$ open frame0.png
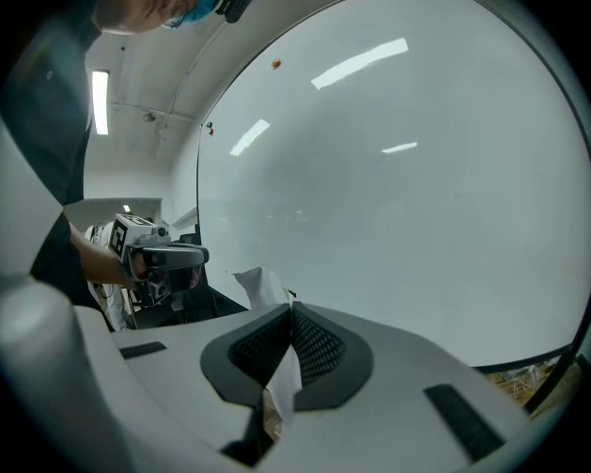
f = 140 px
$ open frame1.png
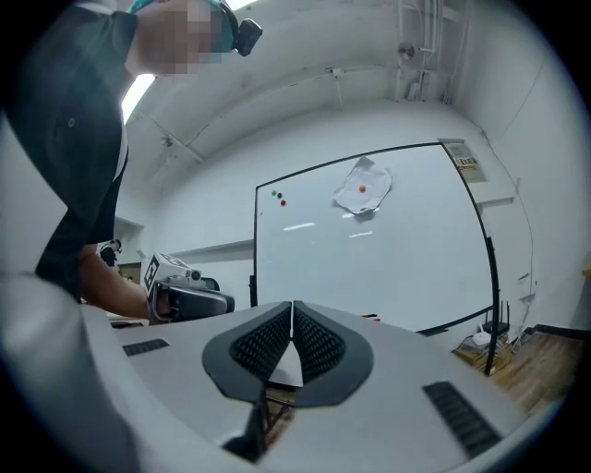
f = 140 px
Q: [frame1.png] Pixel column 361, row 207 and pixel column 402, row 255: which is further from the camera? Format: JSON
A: {"result": "pixel column 361, row 207"}
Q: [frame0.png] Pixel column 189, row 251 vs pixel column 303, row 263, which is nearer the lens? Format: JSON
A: {"result": "pixel column 189, row 251"}
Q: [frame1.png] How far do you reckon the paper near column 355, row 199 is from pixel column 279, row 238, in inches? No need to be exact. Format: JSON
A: {"result_in": 17}
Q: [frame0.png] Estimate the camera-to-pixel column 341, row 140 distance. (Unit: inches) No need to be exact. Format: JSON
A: {"result_in": 8}
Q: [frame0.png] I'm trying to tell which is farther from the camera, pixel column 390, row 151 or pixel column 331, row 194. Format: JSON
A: {"result": "pixel column 331, row 194"}
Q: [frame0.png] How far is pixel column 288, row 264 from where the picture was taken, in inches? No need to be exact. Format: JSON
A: {"result_in": 11}
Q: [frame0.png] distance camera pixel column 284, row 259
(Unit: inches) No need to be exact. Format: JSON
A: {"result_in": 12}
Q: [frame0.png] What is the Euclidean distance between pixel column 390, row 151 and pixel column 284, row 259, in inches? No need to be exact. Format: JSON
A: {"result_in": 10}
